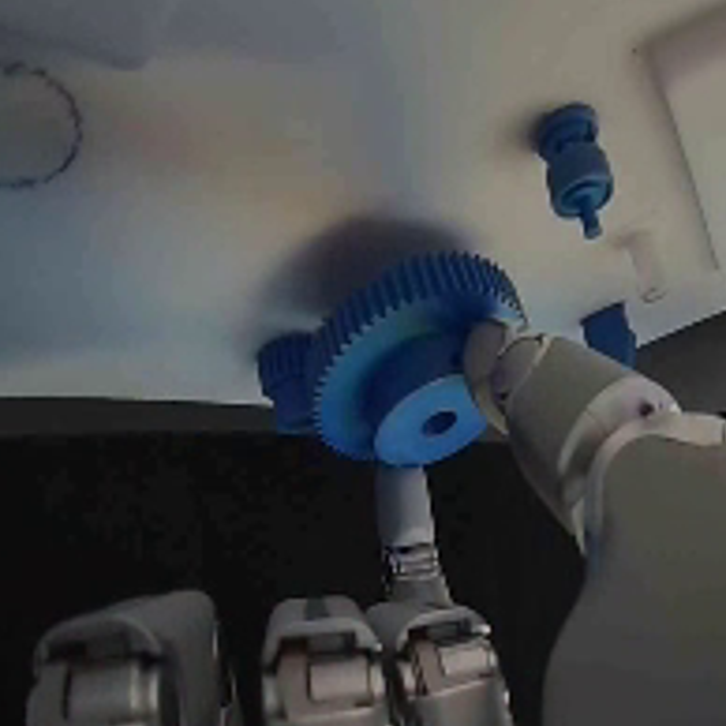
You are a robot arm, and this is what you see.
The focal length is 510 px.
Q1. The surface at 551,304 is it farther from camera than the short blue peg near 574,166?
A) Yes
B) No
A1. A

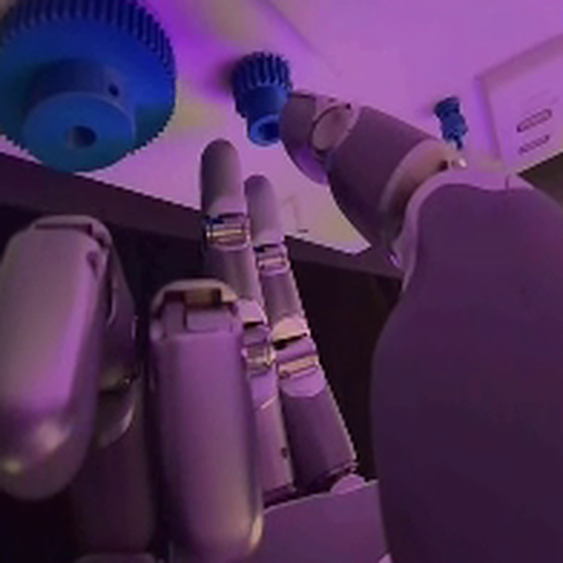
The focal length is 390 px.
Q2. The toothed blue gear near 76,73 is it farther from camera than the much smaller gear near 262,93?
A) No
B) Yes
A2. A

